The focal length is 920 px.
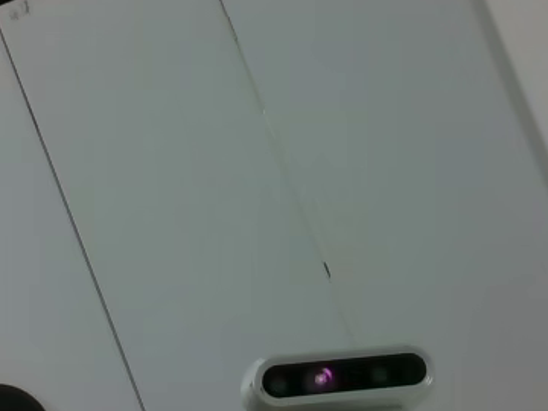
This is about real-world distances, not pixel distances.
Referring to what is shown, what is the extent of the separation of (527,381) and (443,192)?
31.4cm

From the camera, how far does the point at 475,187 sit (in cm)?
143.5

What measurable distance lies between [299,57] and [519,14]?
372mm

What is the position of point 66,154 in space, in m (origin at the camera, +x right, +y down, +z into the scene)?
(-0.348, -0.085, 1.543)

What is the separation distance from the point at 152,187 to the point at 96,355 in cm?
29.1

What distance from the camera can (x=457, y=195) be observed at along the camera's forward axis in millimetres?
1440

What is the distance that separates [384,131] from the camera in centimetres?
147.2

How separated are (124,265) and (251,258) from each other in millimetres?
214

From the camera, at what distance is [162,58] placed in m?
1.55

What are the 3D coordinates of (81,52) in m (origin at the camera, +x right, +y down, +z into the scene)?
(-0.324, -0.256, 1.565)

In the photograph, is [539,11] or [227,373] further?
[227,373]

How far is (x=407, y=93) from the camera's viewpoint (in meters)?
1.47

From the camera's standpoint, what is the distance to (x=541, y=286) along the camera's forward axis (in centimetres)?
140.2

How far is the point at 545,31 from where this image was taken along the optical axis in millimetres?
1210

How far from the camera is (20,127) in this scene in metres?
1.54

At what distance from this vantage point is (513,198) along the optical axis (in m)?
1.42

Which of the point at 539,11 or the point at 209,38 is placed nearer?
the point at 539,11

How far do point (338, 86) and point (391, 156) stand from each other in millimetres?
143

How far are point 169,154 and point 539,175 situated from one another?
0.59m

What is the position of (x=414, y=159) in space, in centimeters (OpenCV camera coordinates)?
(22.1, -7.2, 145.8)
